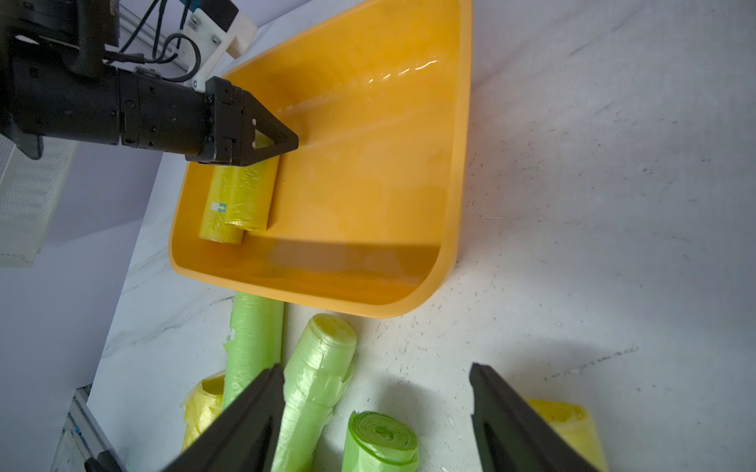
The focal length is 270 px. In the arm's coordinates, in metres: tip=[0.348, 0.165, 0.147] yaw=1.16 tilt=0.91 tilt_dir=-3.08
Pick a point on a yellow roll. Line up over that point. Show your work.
Yellow roll: pixel (216, 231)
Spot straight below the gripper: (462, 351)
Error right in the picture ≈ -0.276 m
Error up in the picture ≈ 0.119 m
Picture right, in the arm's axes = (cos(yaw), sin(yaw)) = (cos(1.16), sin(1.16)) = (0.399, 0.917)
Picture up, in the arm's axes = (-sin(yaw), cos(yaw)) = (-0.917, 0.399)
Move = error right × picture right + error up × picture up = -0.276 × (0.399, 0.917) + 0.119 × (-0.917, 0.399) = (-0.219, -0.206) m
Target = tip + move = (0.348, 0.165) + (-0.219, -0.206) = (0.129, -0.041) m
Distance to move = √((-0.219)² + (-0.206)²) = 0.301 m
Lined up already (within 0.02 m)? 0.301 ≥ 0.02, so no
